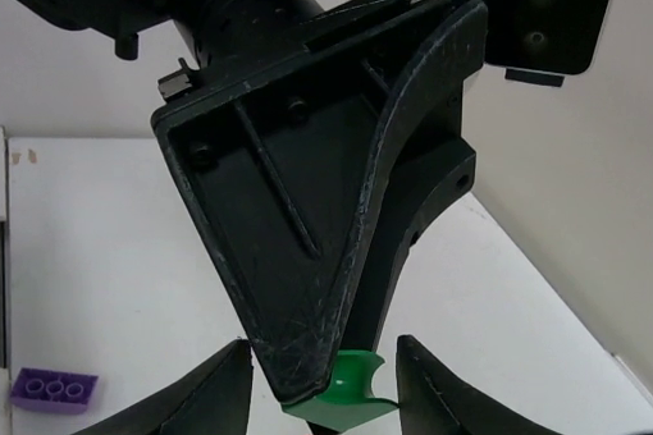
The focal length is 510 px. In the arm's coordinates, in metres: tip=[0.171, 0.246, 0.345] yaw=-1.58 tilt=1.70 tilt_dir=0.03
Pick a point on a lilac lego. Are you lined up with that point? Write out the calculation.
Lilac lego: at (39, 389)
Spot straight below the gripper: (324, 349)
Error right in the picture: about -0.179 m
Error up in the picture: about 0.165 m, after correcting for the viewing angle (in raw pixels, the point is below the landing spot)
Picture right, in the arm's axes = (cos(yaw), sin(yaw)) = (cos(-1.58), sin(-1.58)) = (-0.009, -1.000)
Picture up, in the arm's axes = (-sin(yaw), cos(yaw)) = (1.000, -0.009)
Move = error right * picture right + error up * picture up = -0.179 * (-0.009, -1.000) + 0.165 * (1.000, -0.009) = (0.167, 0.178) m
Target = tip + move = (0.171, 0.246) + (0.167, 0.178) = (0.338, 0.424) m
Length of the move = sqrt(0.167^2 + 0.178^2) = 0.244 m
Lined up (within 0.02 m)? 0.244 >= 0.02, so no
